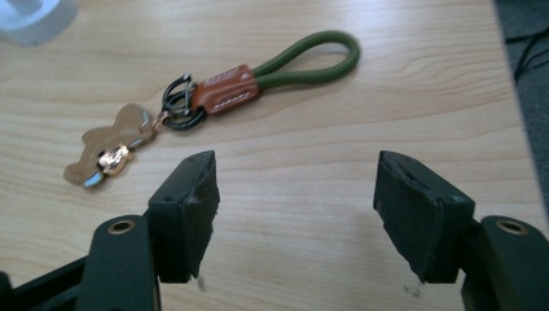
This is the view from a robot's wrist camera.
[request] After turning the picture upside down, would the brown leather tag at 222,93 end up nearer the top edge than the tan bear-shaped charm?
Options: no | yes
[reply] no
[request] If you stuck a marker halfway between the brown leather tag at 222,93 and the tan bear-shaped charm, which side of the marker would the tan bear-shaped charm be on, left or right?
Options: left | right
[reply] left
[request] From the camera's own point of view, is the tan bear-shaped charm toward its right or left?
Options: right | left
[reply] left
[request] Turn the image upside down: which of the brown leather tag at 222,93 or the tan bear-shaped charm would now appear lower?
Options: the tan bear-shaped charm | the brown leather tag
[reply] the brown leather tag
